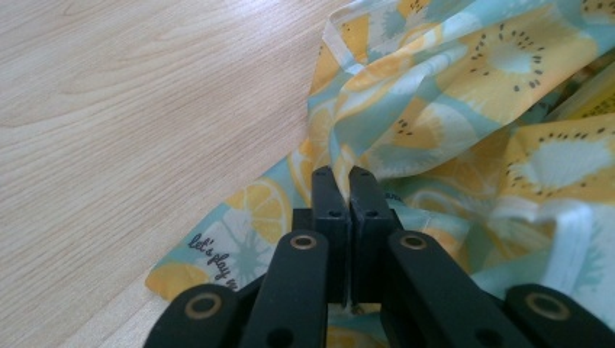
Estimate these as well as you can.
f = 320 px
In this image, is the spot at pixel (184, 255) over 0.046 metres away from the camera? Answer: Yes.
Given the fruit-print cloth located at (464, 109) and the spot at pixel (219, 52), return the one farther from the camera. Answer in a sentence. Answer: From the camera's viewpoint, the farther of the fruit-print cloth located at (464, 109) and the spot at pixel (219, 52) is the spot at pixel (219, 52).
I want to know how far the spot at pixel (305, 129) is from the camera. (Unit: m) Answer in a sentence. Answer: The distance from the camera to the spot at pixel (305, 129) is 0.153 metres.
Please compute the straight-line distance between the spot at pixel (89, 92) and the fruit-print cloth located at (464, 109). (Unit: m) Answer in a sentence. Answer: The distance from the spot at pixel (89, 92) to the fruit-print cloth located at (464, 109) is 0.176 metres.
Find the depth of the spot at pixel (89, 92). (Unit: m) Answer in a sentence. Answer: Along the camera's viewing axis, the spot at pixel (89, 92) is 0.159 metres out.
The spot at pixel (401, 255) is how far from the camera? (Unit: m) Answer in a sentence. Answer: Seen from the camera, the spot at pixel (401, 255) lies at a depth of 0.067 metres.
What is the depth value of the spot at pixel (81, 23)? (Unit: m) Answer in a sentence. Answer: The z-distance from the camera to the spot at pixel (81, 23) is 0.177 metres.
